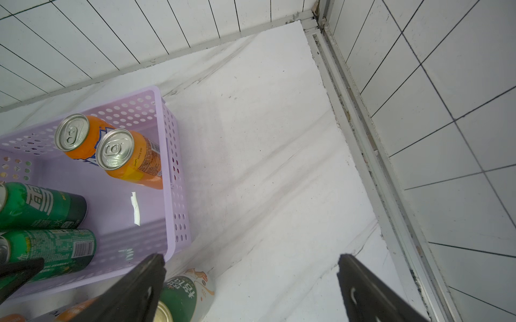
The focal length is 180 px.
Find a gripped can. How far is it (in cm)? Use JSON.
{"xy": [51, 212], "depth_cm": 27.7}
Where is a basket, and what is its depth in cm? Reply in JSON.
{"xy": [108, 193], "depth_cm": 34.3}
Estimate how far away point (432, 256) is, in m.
0.29
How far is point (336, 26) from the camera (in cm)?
40.2
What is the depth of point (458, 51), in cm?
20.4
